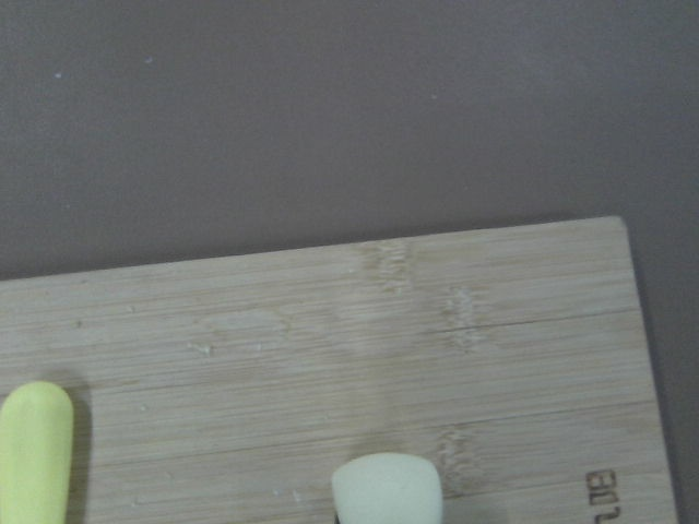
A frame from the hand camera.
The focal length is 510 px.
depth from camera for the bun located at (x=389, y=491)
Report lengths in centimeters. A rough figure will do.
14 centimeters

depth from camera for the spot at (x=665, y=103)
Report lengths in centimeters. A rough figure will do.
20 centimeters

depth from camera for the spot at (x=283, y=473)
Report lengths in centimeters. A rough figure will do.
17 centimeters

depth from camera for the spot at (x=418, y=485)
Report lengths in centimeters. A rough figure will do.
14 centimeters

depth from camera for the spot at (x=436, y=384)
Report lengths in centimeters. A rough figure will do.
17 centimeters

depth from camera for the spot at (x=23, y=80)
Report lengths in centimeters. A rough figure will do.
20 centimeters

